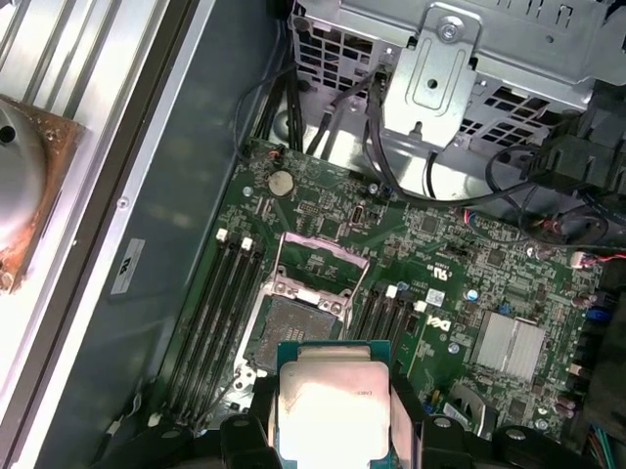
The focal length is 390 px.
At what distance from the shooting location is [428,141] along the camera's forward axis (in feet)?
0.764

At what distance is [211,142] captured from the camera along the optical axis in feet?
0.807

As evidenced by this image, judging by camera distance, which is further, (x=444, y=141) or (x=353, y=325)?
(x=353, y=325)

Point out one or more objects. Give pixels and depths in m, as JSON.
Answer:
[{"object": "motherboard", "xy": [430, 235], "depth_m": 0.310}, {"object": "cpu cover", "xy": [325, 245], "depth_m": 0.309}]

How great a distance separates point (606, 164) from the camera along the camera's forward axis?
0.237 meters

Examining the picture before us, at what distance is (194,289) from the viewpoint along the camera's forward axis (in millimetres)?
307

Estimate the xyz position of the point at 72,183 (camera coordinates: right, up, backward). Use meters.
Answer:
(-0.208, 0.048, -0.336)

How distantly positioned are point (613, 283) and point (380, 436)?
0.265 metres

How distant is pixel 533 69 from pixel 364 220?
0.150 meters

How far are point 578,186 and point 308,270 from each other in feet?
0.631

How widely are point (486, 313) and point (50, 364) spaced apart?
0.282 metres

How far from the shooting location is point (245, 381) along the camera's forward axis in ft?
0.985

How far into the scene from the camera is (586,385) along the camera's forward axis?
0.294 m

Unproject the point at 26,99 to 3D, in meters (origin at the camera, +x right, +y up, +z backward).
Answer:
(-0.252, 0.124, -0.341)

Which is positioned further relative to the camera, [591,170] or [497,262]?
[497,262]

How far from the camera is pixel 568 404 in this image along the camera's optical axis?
292 mm

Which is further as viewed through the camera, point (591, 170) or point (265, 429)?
point (591, 170)

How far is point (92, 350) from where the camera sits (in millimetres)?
191
